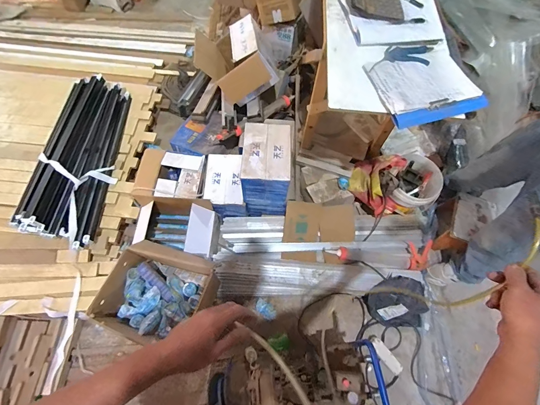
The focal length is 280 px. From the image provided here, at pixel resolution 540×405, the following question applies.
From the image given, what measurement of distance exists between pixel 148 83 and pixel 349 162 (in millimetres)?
1436

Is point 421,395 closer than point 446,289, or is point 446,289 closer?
point 421,395

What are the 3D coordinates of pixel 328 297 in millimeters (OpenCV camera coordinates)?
(302, 489, 1432)

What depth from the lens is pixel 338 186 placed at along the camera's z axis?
1.52 m

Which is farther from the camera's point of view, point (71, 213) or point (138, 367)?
point (71, 213)

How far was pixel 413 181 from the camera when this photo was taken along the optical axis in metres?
1.58

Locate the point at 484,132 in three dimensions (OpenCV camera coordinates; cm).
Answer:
(151.8, -49.3, 197.4)

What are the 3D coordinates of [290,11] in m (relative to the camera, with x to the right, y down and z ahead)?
(0.116, -1.067, 1.560)

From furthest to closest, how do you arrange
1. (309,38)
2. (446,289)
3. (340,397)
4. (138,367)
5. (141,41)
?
(141,41) > (309,38) > (446,289) > (340,397) > (138,367)

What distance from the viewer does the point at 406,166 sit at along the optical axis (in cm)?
160.4

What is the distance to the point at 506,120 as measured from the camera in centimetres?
196.7

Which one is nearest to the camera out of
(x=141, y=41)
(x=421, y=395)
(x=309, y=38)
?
(x=421, y=395)

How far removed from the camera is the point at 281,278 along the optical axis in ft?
4.59

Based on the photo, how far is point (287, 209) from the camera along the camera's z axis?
1465 mm

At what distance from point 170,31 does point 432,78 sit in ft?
7.55

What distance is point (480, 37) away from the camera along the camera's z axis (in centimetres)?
194.7

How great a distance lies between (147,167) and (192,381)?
3.518ft

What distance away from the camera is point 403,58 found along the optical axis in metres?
0.91

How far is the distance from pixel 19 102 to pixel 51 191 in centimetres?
85.8

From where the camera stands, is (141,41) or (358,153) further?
(141,41)

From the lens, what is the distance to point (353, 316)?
55.95 inches

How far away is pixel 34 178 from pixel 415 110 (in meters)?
1.74

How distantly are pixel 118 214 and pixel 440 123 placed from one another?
81.07 inches
